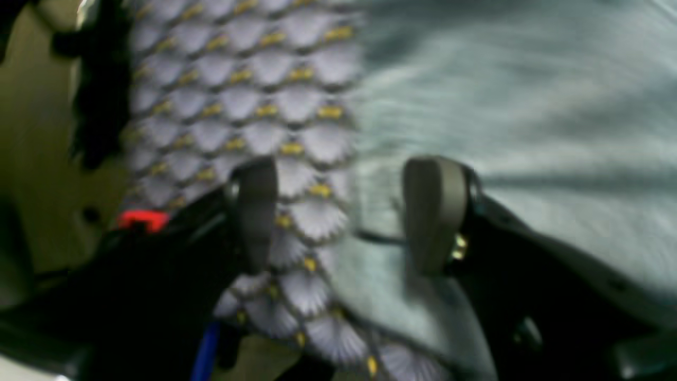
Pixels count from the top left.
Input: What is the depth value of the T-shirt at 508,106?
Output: approximately 12.2 cm
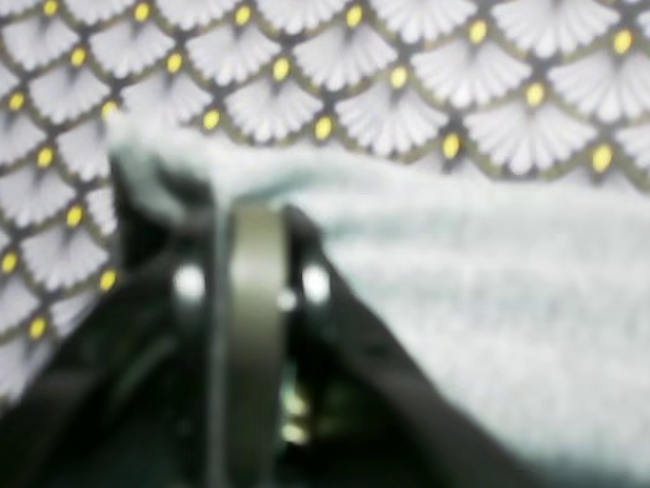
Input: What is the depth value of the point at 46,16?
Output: approximately 25.3 cm
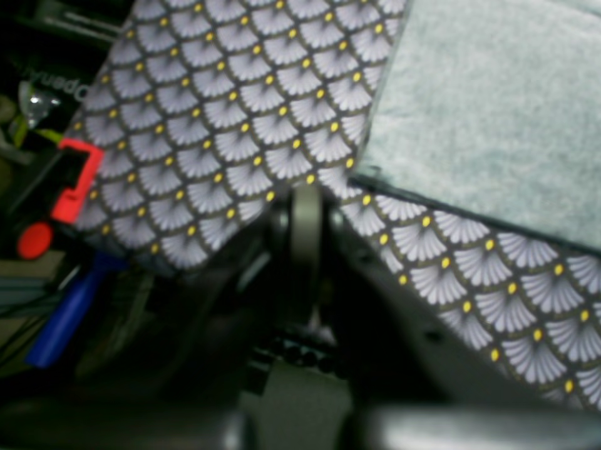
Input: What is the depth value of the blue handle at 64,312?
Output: approximately 26.9 cm
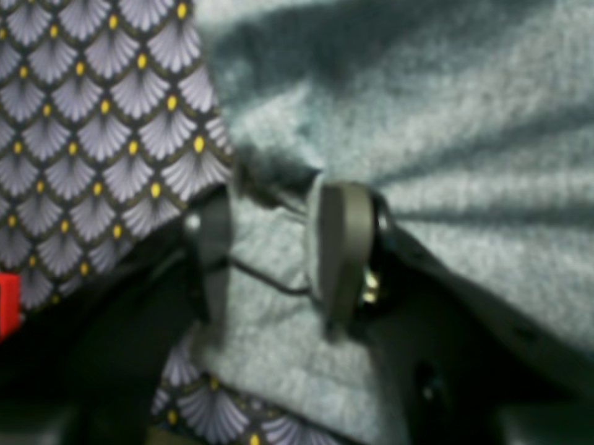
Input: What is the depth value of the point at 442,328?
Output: approximately 7.1 cm
